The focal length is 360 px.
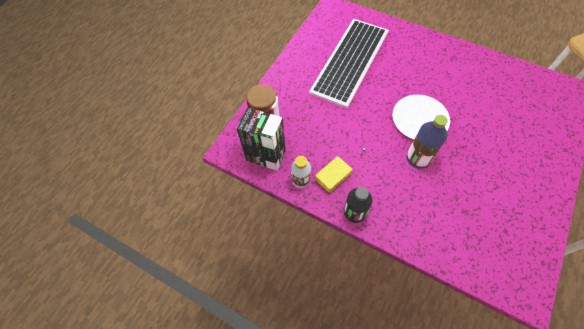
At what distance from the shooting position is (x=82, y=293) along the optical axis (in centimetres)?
162.7

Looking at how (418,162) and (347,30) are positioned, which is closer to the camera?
(418,162)

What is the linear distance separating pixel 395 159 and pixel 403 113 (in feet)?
0.52

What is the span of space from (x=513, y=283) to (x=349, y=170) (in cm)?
46.9

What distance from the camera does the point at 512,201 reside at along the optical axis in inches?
37.24

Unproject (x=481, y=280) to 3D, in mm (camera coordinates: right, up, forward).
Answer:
(453, -276, 857)

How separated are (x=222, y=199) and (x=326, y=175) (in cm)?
97.9

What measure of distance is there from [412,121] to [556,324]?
3.888ft

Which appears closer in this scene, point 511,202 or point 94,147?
point 511,202

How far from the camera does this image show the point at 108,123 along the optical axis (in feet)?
6.75

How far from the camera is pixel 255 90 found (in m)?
0.98

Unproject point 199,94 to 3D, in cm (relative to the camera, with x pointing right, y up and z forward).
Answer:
(-54.8, 41.6, 213.6)

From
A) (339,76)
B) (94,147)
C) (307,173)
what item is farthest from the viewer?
(94,147)

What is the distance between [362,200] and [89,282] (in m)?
1.44

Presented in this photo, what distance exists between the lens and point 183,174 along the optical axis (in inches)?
74.46

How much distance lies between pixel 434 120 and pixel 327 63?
0.45m

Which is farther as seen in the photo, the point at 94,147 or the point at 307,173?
the point at 94,147

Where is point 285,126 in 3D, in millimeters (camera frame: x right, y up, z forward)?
(-19, 112, 1075)

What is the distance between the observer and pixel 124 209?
180.9 centimetres

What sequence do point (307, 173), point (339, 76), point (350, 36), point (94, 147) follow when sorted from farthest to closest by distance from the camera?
point (94, 147) > point (350, 36) > point (339, 76) > point (307, 173)

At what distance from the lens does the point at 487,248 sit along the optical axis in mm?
891

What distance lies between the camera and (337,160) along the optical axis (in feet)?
3.21

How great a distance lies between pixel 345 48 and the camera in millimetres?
1192
